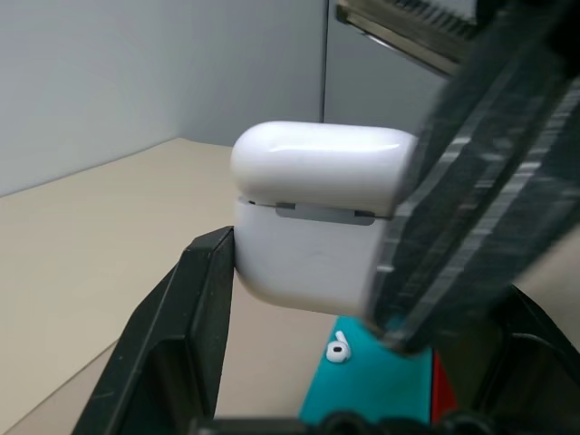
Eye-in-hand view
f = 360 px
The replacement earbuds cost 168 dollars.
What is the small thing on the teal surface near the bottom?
It is a white wireless earbud.

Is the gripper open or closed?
The gripper is open, with its fingers apart.

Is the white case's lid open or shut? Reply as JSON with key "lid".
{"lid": "shut"}

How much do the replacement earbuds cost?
168 dollars

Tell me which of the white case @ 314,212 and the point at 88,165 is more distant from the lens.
The point at 88,165

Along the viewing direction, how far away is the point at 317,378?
250mm

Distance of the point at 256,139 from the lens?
77mm

